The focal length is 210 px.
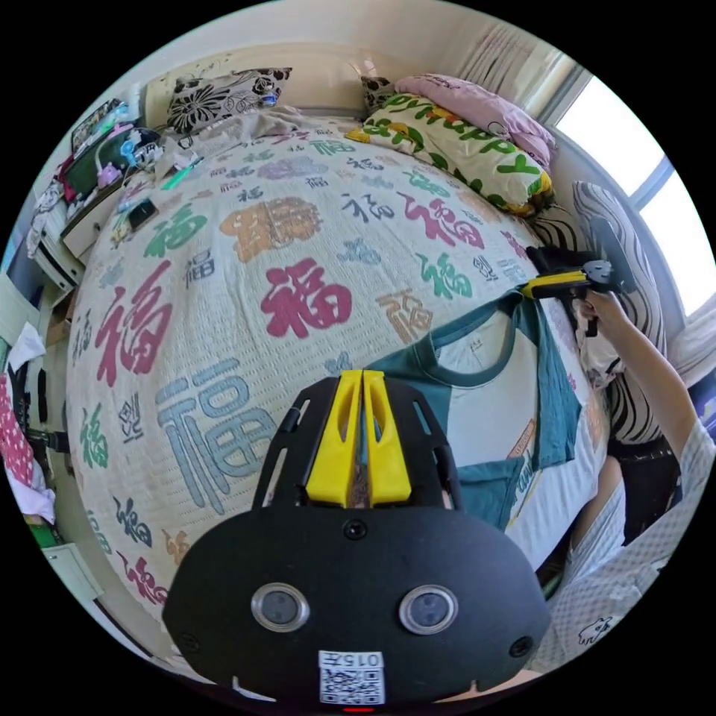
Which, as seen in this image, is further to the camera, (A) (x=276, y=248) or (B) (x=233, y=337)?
(A) (x=276, y=248)

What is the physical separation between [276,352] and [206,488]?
0.19 m

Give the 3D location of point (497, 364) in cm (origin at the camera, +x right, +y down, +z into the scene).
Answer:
(22.9, -0.2, 30.5)

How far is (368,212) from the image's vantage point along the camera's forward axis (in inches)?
14.30

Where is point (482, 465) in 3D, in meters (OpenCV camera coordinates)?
(0.176, 0.143, 0.250)

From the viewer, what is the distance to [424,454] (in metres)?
0.07

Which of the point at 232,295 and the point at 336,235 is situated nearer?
the point at 232,295

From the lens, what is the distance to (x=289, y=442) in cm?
7.6

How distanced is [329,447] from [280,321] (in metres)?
0.22

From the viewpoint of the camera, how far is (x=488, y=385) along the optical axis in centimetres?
28.9

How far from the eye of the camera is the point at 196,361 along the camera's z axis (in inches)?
8.50

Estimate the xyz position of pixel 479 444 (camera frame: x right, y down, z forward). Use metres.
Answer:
(0.170, 0.112, 0.259)

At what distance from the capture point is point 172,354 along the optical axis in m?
0.21

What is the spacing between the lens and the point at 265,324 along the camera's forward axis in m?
0.25

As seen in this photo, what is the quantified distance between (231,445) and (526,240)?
3.339 feet

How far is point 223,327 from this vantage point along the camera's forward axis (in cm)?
23.8

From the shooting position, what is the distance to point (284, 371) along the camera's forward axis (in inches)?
9.50

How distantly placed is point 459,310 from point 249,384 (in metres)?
0.33

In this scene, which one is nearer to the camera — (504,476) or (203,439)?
(203,439)

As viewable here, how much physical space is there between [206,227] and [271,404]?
0.37 m

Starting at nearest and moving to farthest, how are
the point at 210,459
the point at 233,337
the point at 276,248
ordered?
1. the point at 210,459
2. the point at 233,337
3. the point at 276,248

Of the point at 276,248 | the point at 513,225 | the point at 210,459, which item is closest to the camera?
the point at 210,459

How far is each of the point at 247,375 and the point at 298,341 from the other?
0.08m
